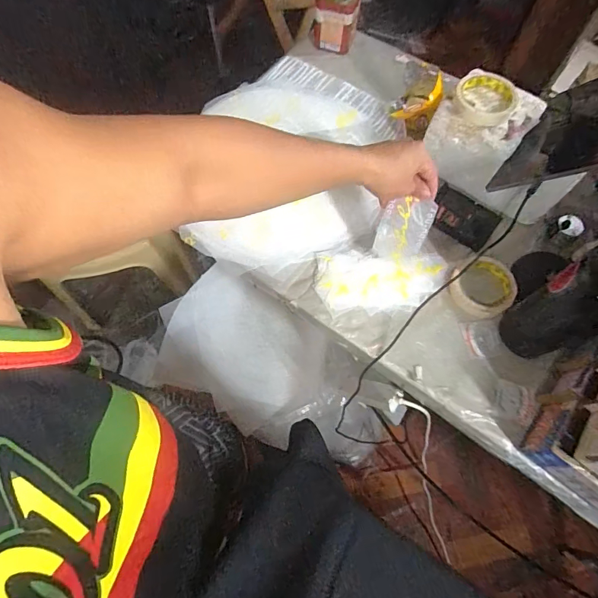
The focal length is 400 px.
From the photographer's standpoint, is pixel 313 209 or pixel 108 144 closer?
pixel 108 144

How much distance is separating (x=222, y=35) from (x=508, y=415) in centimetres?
204.0

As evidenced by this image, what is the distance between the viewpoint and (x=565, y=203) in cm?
69.2

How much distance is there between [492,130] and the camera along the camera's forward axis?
0.621 m

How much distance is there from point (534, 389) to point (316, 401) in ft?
1.302

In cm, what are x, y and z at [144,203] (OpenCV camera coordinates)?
(-9.6, -5.9, 25.0)

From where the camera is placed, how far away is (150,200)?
0.838ft

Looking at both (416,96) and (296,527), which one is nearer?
(296,527)

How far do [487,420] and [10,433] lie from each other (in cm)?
56.1

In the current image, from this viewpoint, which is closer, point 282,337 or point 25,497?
point 25,497

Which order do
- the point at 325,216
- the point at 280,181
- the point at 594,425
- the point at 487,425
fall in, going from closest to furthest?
the point at 280,181 < the point at 594,425 < the point at 487,425 < the point at 325,216

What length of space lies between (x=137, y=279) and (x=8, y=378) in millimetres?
1467

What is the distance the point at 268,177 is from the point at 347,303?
292 mm

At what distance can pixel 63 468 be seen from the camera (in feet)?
0.584

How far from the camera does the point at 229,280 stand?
0.934 metres

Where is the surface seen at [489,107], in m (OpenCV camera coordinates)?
(0.300, -0.301, 0.636)

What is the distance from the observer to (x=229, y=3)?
1.734 meters

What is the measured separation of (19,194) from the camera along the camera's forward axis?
6.42 inches

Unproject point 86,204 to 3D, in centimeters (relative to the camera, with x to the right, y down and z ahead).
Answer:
(-10.9, -4.9, 20.8)

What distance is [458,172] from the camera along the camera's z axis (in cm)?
68.7

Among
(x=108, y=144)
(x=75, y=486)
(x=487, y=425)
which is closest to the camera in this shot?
(x=75, y=486)

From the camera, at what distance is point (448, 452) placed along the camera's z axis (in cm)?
127.1

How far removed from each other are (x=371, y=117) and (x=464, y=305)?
42.1 cm
